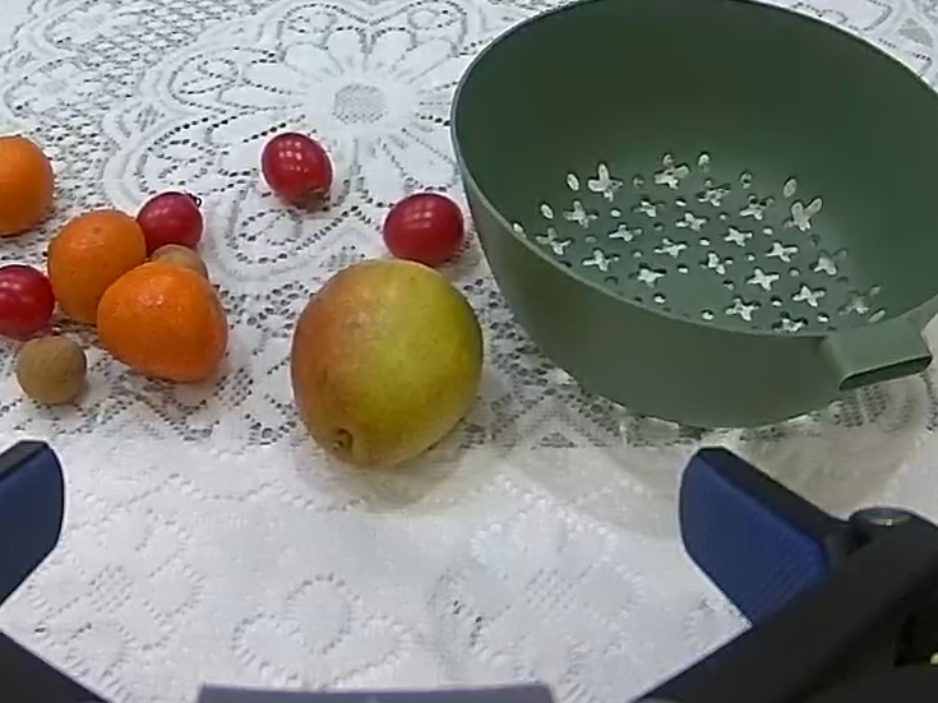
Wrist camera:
Prompt: What gripper opening do I need for the orange located at (158,320), in centimeters? Leave out the unit.
Response: 4.8

Prompt: Between the orange located at (158,320) and the larger yellow-orange fruit located at (386,348), how far is it, in centimeters? Leave out the unit.
Response: 8.7

Prompt: the larger yellow-orange fruit located at (386,348), width
(Unit: centimeters) Leave out the unit.
Response: 6.1

Prompt: Tell me how far into the scene the larger yellow-orange fruit located at (386,348) sits, measured from the camera. (Unit: centimeters) Leave out the unit.
Response: 29.3

Prompt: Given the green colander and the orange located at (158,320), return the one farther from the camera.
Response: green colander

